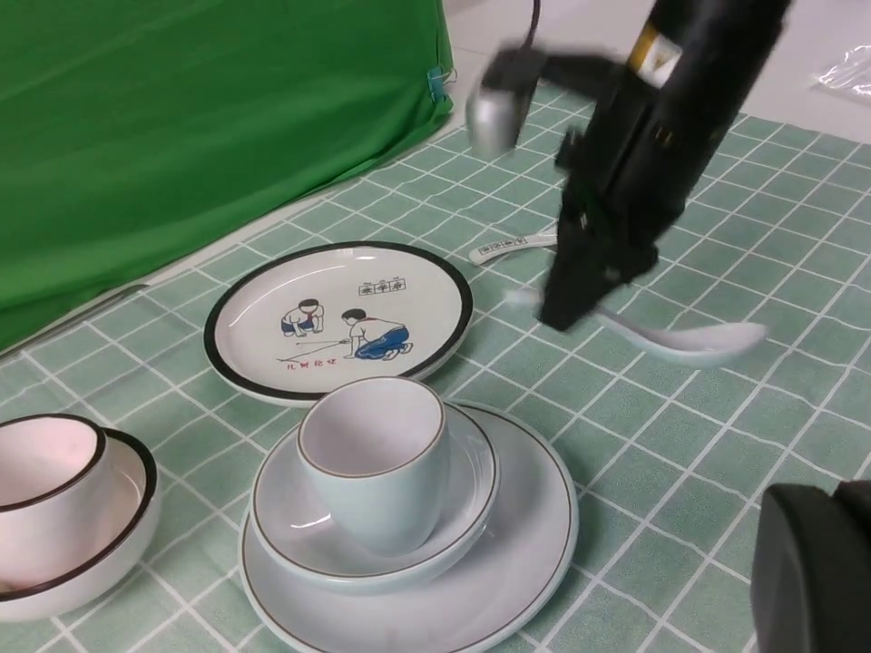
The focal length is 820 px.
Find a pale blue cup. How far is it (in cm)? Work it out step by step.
Position in the image: (374, 429)
Edge pixels: (370, 379), (379, 553)
Apparent span = sqrt((379 - 370)^2 + (553 - 379)^2) = 174 px
Physical span: about 8.8 cm
Depth = focal length * physical span / apparent span = 820 * 8.8 / 174 = 41.5 cm
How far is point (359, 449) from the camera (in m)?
0.415
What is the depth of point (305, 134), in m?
0.768
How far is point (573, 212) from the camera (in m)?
0.401
